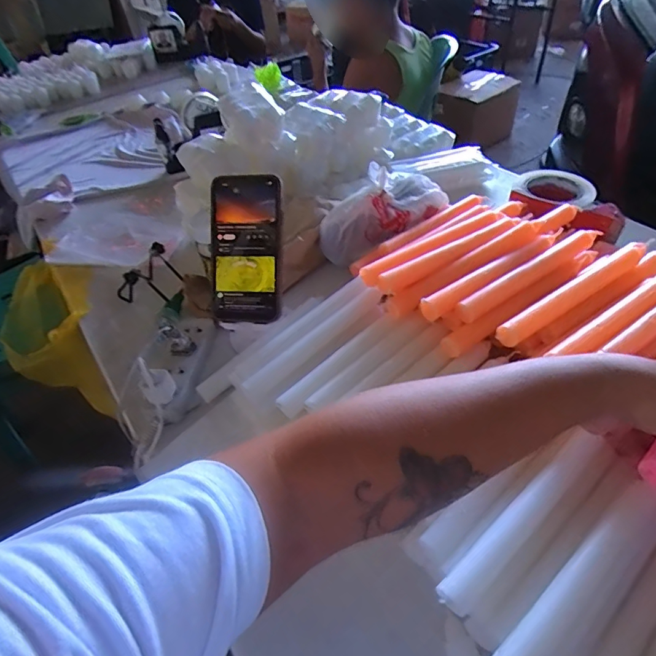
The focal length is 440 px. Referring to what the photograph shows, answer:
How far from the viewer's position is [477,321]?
44.8 centimetres

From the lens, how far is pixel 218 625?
19.5 cm

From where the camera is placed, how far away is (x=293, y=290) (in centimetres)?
63.4

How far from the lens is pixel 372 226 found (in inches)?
24.04

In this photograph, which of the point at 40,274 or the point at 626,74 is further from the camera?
the point at 626,74

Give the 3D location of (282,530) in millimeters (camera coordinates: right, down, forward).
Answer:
(-24, 106, 230)

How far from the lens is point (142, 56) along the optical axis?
1.663 m

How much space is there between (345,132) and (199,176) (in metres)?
0.259

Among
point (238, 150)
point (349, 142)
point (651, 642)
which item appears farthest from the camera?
point (349, 142)

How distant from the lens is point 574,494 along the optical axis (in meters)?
0.346

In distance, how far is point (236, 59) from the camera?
97.28 inches

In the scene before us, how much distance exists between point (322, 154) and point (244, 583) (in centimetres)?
68.1

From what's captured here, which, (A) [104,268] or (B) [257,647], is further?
(A) [104,268]

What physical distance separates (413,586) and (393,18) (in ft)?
4.877

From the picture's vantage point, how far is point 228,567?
0.656 ft

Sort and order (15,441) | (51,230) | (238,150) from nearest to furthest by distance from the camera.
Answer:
(238,150) → (51,230) → (15,441)

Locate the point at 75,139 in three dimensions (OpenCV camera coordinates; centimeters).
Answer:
(-68.9, -51.6, 120.6)

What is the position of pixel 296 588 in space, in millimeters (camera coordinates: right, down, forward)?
(-24, 204, 344)

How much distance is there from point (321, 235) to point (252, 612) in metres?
0.484

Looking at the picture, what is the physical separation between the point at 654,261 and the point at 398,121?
0.618 metres

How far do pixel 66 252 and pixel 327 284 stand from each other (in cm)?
47.2

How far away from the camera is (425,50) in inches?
53.08

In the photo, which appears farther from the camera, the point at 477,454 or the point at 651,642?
the point at 651,642
